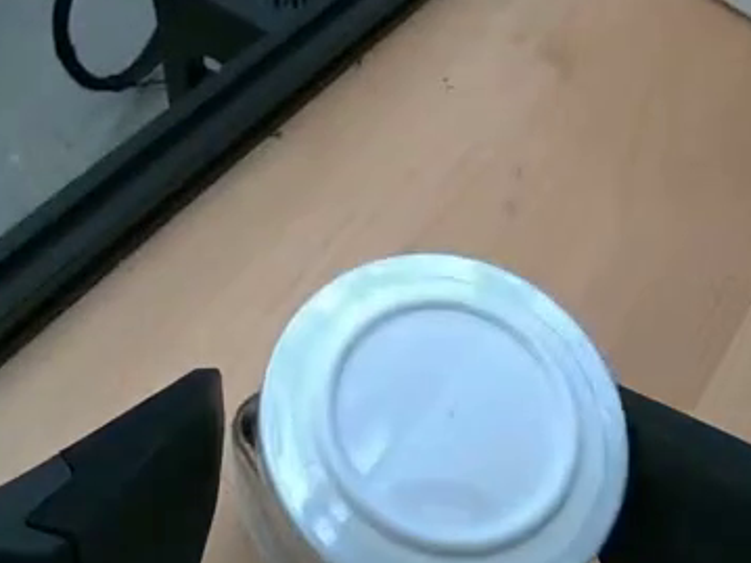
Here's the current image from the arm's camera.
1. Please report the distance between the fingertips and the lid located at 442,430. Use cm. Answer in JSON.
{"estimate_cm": 3.5}
